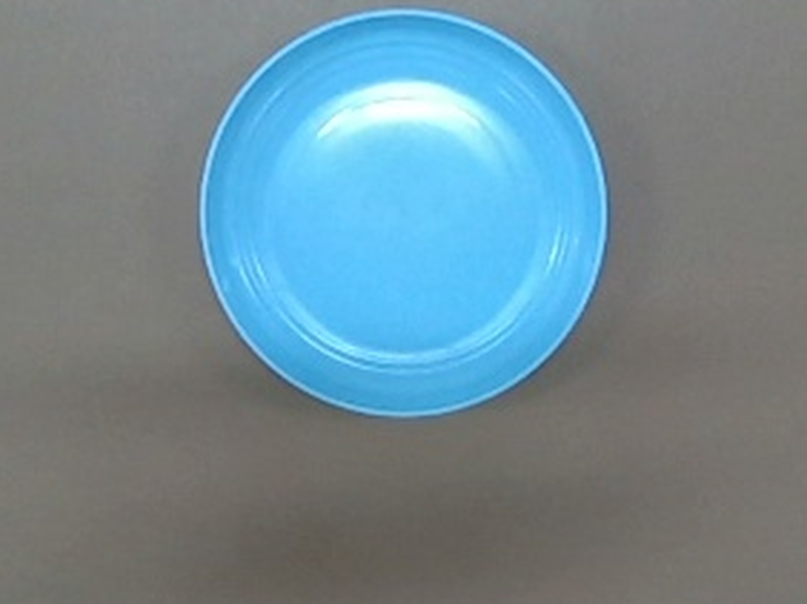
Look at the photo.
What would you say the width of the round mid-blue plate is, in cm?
Just about 19.6 centimetres.
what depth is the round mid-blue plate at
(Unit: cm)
About 55.3 centimetres.
